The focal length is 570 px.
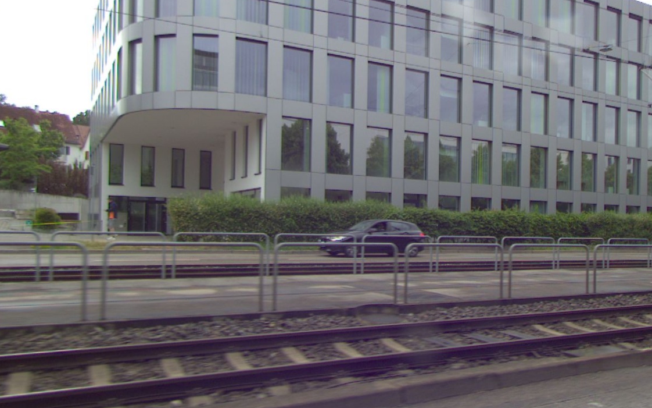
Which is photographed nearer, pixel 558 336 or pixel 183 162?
pixel 558 336

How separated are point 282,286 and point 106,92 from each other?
30.3 meters

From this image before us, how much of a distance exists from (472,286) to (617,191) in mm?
35818

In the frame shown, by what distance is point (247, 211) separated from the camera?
79.3ft

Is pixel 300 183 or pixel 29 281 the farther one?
pixel 300 183

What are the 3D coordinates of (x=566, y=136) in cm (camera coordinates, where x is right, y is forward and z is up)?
(1673, 3861, 453)

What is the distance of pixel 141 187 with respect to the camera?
140 ft

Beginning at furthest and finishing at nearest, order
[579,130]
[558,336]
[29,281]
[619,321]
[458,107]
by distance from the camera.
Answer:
[579,130] > [458,107] > [29,281] > [619,321] > [558,336]

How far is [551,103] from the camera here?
38.3 metres

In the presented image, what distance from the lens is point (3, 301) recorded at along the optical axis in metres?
8.41

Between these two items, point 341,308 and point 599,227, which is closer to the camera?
point 341,308

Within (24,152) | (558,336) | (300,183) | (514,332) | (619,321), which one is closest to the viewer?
(558,336)

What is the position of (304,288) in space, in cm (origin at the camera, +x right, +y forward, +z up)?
(-37, 1033, -146)

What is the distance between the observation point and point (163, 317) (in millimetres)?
7375

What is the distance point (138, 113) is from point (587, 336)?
28278 millimetres

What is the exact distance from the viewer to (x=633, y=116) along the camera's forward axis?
140 feet

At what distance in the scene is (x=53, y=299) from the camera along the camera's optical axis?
8600 mm

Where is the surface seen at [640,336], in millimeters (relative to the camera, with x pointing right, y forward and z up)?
(4161, 7209, -1680)

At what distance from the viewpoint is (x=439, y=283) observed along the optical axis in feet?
37.6

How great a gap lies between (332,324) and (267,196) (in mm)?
21762

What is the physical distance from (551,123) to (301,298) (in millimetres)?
34016

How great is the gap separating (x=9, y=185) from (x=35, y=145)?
53.9ft

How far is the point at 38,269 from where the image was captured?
13.1 metres
